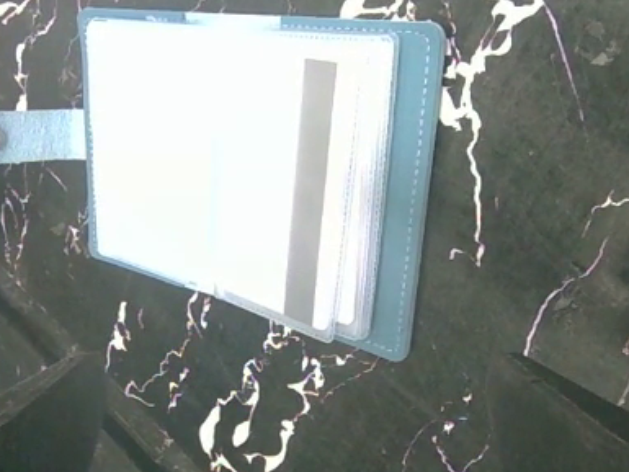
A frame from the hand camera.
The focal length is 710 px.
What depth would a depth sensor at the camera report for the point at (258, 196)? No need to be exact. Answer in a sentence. Seen from the camera, the point at (258, 196) lies at a depth of 0.24 m.
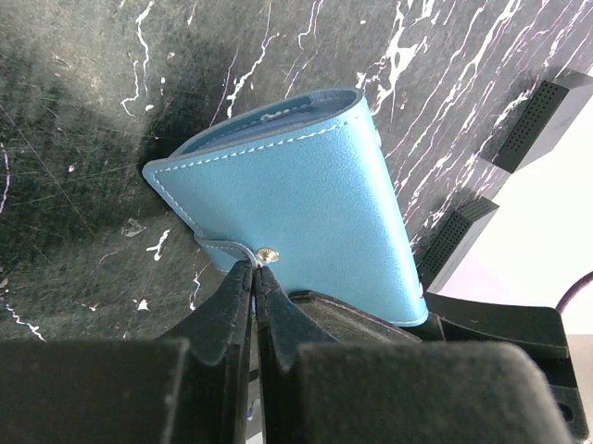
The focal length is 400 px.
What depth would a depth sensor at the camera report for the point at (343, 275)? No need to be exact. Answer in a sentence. Seen from the camera, the point at (343, 275) lies at a depth of 0.15 m.
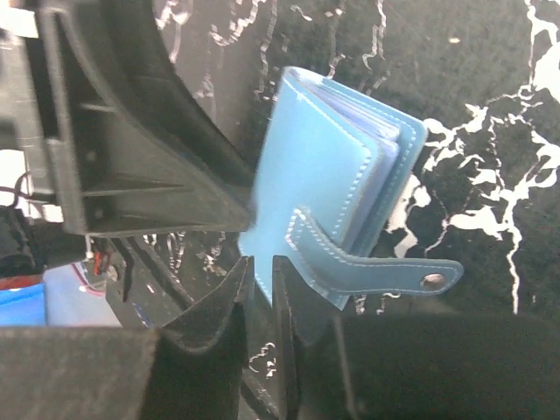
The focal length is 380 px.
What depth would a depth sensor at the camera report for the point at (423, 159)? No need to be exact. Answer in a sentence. Seen from the camera, the point at (423, 159) lies at a depth of 0.16 m.
